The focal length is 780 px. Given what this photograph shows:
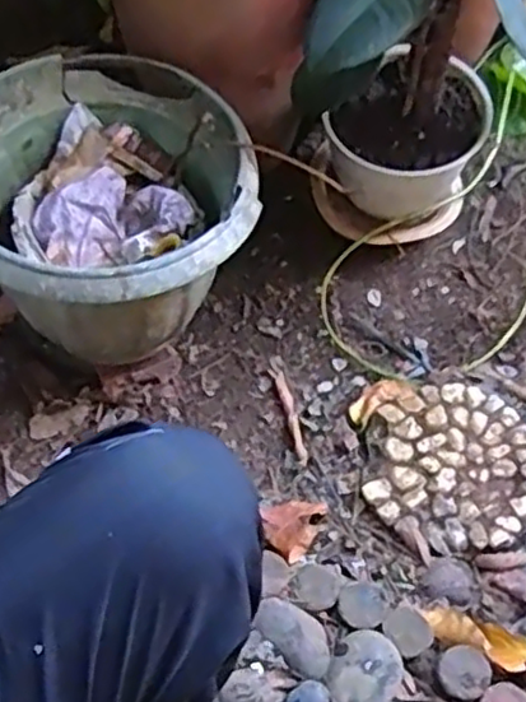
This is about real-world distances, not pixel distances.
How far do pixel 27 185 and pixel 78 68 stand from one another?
0.533 ft

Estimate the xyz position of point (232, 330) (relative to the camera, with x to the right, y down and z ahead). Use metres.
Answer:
(-0.047, -0.028, 1.225)

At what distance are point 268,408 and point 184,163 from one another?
354 millimetres

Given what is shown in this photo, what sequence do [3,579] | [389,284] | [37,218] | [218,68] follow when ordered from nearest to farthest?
[3,579]
[37,218]
[218,68]
[389,284]

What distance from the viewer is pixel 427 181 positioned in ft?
3.787

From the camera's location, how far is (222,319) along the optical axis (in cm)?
123.7

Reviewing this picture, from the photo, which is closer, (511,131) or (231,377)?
(231,377)

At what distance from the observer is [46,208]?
103.9 centimetres

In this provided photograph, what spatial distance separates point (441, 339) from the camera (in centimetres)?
121.0

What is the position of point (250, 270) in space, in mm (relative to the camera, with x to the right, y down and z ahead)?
(-20, -124, 1278)

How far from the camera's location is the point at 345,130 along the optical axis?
46.38 inches

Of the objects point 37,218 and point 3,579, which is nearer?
point 3,579

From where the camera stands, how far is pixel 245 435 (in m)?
1.126

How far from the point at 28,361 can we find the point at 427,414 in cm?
57.0

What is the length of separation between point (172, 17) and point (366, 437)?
0.611 m

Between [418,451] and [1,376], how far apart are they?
599 millimetres

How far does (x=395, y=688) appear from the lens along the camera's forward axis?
2.600ft

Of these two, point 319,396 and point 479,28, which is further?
point 479,28

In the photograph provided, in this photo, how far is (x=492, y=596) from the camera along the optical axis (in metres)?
0.967

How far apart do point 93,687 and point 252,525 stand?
121 mm

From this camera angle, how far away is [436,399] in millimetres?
1113

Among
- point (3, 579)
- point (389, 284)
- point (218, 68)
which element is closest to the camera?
point (3, 579)

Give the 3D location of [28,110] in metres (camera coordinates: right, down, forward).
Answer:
(-0.303, -0.306, 1.064)
